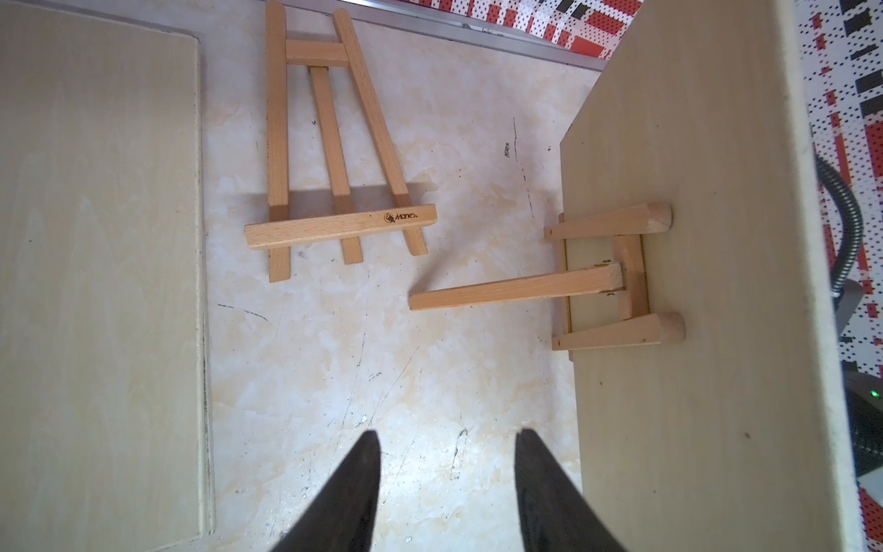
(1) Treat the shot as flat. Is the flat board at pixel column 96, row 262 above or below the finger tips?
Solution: above
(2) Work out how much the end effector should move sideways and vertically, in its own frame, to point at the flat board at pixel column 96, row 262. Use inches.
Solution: left: 12.4 inches / down: 1.2 inches
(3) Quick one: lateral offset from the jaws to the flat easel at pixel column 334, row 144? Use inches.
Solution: left: 5.0 inches
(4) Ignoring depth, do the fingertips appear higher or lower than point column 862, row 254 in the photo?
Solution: lower
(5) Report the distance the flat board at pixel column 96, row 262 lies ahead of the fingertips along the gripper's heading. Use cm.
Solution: 19.1 centimetres
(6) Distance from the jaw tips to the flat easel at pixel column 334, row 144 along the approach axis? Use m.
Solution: 0.318 metres
